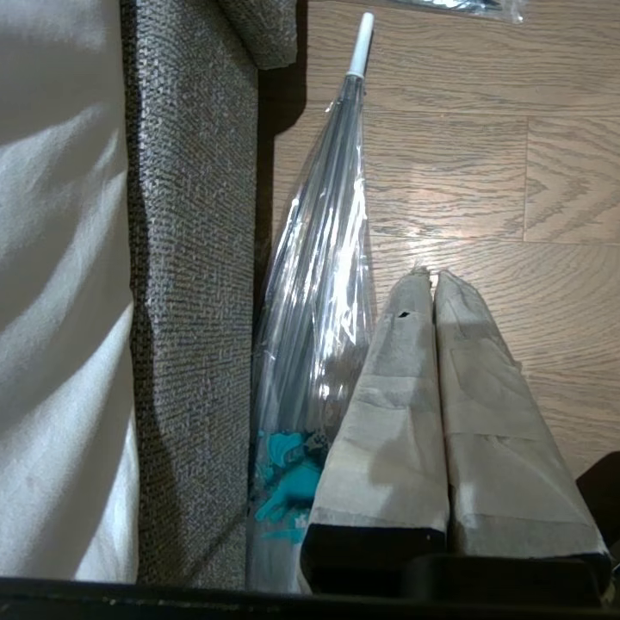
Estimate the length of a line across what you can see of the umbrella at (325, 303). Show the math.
True span ≈ 10.6 cm
Endpoints: (266, 293), (371, 312)
Span in the image = √((371 − 266)² + (312 − 293)²) = 107 px
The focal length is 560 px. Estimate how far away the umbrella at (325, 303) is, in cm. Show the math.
Distance from the camera = focal length × true span ÷ span in the image = 560 × 10.6 ÷ 107 = 55.5 cm
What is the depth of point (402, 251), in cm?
59.2
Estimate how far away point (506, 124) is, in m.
0.586
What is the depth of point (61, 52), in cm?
20.0
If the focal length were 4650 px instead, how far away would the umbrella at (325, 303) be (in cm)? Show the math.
Distance from the camera = focal length × true span ÷ span in the image = 4650 × 10.6 ÷ 107 = 460.7 cm
